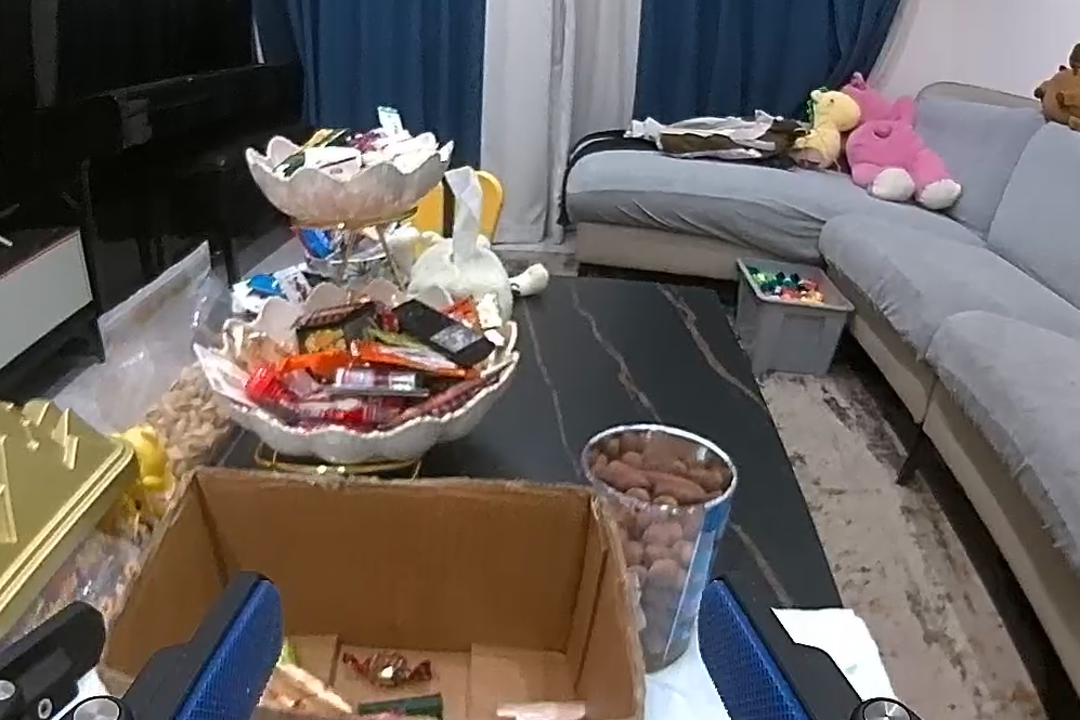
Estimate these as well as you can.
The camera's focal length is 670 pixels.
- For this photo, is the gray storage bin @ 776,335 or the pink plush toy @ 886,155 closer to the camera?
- the gray storage bin
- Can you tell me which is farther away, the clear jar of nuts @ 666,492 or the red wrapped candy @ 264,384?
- the red wrapped candy
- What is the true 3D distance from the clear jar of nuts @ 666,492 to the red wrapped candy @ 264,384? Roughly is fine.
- 13 inches
